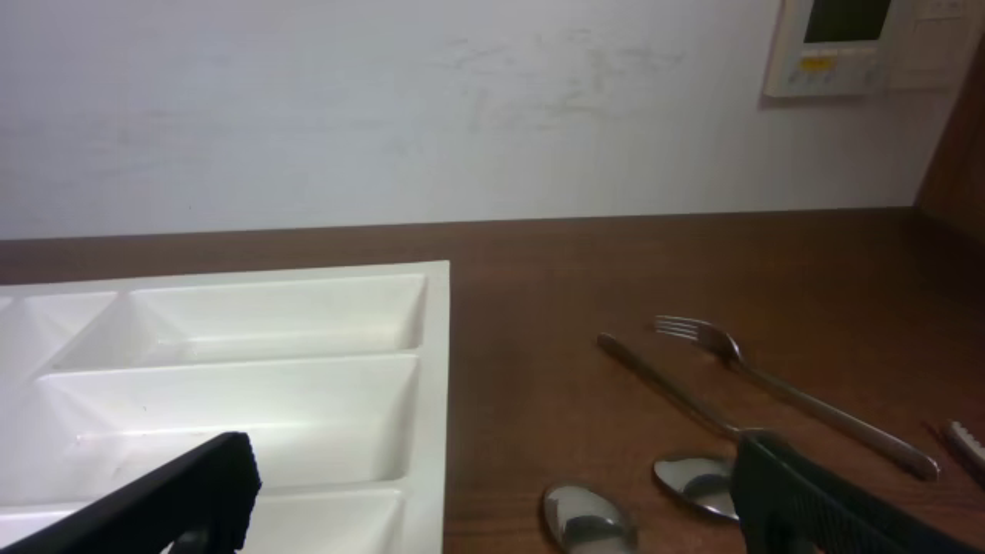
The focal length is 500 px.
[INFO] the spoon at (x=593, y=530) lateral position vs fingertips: Right: 5.5cm.
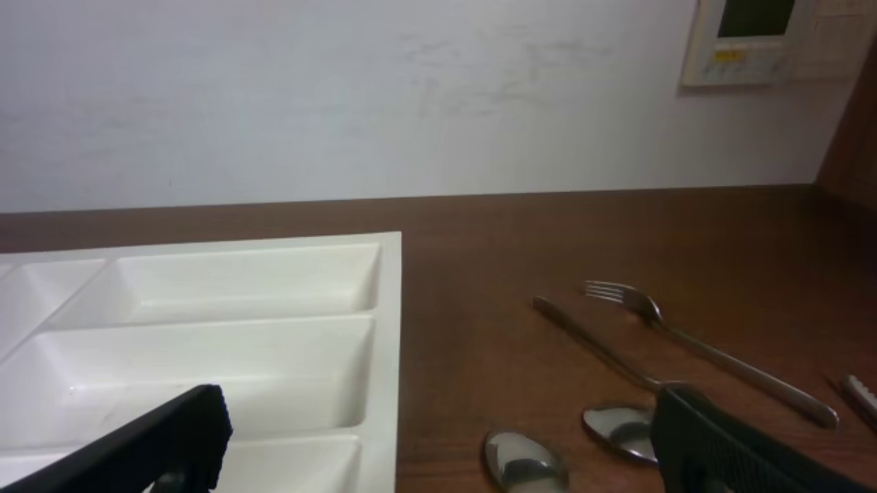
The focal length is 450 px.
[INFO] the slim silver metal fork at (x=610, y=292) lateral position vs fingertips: Right: 16.2cm.
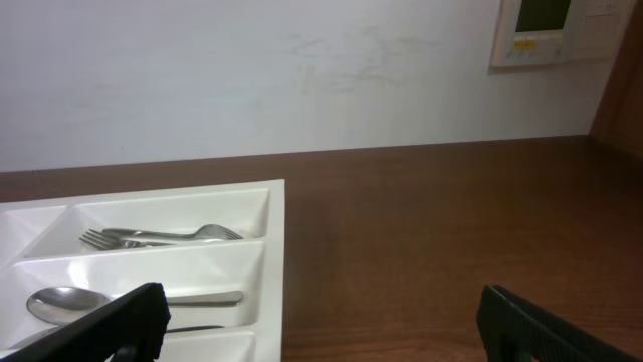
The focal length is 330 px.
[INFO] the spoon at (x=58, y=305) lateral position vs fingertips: Left: 24.0cm.
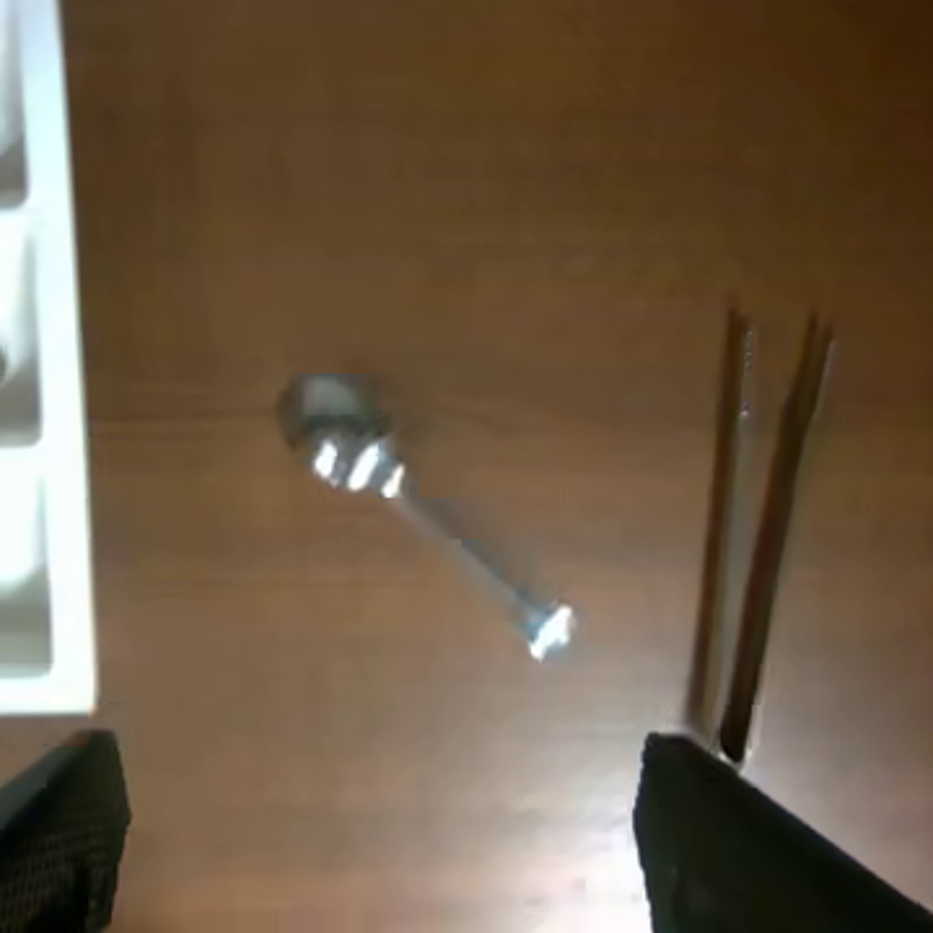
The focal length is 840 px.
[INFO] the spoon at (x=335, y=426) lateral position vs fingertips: Left: 2.0cm.
